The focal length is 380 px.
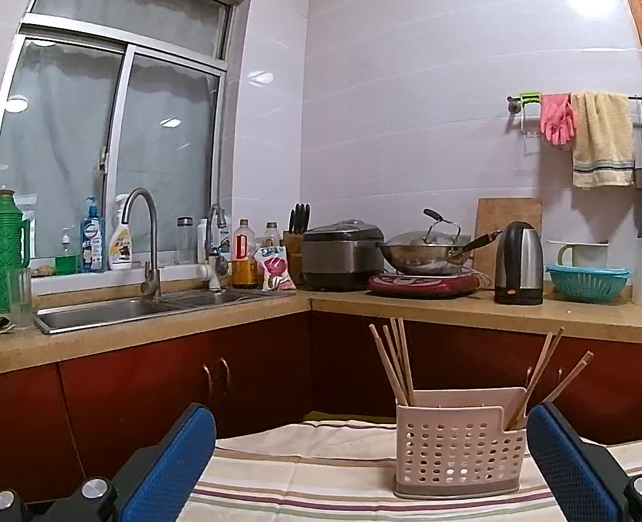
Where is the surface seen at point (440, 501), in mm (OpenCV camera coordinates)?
(155, 325, 422)

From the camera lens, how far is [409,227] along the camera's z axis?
161.7cm

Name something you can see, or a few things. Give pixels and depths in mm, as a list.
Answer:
- pink perforated utensil holder (458,452): 423 mm

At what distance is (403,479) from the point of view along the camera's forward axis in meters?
0.446

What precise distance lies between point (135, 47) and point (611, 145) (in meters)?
1.914

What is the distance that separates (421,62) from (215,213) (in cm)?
113.9

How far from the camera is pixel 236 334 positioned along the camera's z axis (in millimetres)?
984

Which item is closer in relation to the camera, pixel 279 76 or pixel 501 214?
pixel 501 214

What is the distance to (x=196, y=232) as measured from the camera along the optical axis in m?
1.578

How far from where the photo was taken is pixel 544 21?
1169 millimetres

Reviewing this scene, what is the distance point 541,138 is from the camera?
1230 mm

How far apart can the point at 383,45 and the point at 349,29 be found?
0.940 feet

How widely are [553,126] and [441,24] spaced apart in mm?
797

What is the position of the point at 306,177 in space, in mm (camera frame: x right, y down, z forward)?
(-85, -449, 2008)

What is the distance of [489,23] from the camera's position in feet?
4.363

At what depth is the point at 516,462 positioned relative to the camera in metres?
0.415

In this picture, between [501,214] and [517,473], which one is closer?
[517,473]

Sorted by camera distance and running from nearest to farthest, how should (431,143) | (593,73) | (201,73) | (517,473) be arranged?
(517,473) < (593,73) < (431,143) < (201,73)
